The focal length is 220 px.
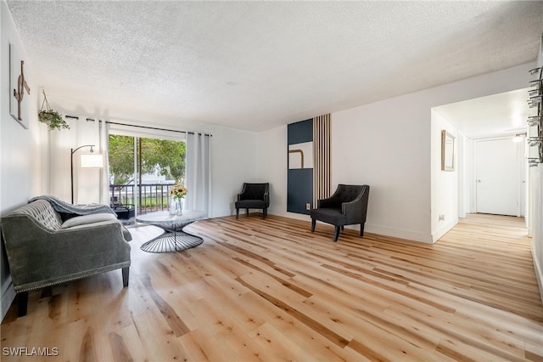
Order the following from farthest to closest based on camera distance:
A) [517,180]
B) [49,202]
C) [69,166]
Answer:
[517,180] > [69,166] > [49,202]

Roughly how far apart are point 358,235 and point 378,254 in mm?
913

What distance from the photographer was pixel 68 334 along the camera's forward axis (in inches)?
56.7

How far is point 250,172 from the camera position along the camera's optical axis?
6367mm

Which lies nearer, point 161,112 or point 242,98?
point 242,98

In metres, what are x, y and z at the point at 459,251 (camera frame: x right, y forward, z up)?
(2.55, 3.01, -0.95)

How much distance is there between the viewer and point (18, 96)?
2020 mm

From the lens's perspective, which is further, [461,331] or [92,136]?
[92,136]

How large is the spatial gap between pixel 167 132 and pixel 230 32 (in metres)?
3.48

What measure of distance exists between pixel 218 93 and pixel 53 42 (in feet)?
6.08

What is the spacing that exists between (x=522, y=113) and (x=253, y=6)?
477 cm

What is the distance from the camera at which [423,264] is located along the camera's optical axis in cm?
255

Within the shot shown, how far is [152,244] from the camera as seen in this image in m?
3.35

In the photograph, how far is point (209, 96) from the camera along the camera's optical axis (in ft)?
11.8

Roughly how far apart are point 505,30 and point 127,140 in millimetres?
5702

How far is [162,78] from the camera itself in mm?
2949

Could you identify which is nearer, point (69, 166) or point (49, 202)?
point (49, 202)

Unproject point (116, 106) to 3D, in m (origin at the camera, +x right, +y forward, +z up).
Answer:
(-2.84, 4.07, 1.36)

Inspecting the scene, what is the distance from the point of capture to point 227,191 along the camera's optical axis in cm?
586

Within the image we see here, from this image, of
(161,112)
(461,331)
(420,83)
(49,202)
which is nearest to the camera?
(461,331)

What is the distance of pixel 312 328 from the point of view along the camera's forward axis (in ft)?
4.89

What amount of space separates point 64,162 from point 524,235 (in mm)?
7792

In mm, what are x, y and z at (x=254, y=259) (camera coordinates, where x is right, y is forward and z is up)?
(-214, 2727, -964)
